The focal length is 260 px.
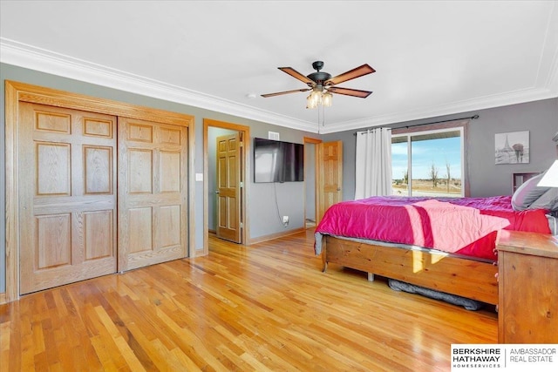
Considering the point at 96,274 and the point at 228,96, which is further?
the point at 228,96

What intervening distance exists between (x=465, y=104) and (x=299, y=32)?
3429mm

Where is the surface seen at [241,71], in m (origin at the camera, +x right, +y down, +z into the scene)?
(-0.43, -1.30, 2.97)

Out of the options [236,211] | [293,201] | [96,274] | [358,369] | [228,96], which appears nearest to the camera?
[358,369]

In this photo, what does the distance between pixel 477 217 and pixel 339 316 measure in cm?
144

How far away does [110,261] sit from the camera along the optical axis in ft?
10.3

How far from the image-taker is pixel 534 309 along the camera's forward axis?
1.36 metres

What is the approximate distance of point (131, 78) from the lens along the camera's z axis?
10.3ft

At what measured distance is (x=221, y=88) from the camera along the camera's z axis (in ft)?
11.6

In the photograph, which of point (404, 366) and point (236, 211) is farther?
point (236, 211)

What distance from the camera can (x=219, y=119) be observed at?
164 inches

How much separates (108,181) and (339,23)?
2.99m

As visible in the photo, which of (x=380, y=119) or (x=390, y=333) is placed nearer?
(x=390, y=333)

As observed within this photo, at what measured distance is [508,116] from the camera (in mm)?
3900

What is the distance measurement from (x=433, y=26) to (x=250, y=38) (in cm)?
150

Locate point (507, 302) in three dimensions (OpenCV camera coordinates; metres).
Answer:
(1.24, 0.63, 1.42)

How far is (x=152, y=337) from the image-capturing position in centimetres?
186

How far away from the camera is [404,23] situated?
207cm

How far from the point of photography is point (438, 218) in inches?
94.7

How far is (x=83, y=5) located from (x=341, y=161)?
4804mm

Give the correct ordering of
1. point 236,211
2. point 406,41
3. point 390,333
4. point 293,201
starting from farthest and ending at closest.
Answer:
point 293,201
point 236,211
point 406,41
point 390,333

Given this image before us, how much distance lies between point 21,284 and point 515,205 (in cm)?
463

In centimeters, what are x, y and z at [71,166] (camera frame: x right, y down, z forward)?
(-225, -21, 284)
